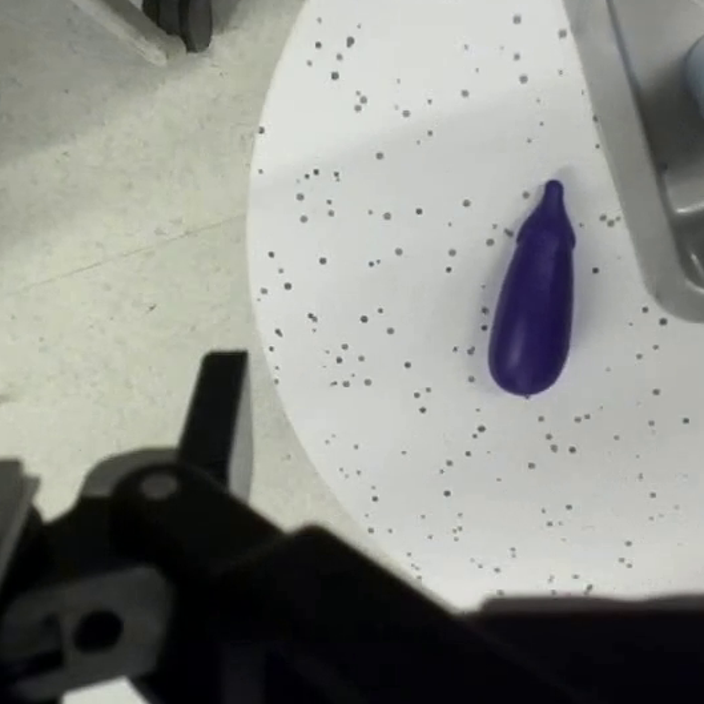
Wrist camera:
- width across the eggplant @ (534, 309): 1.1 in
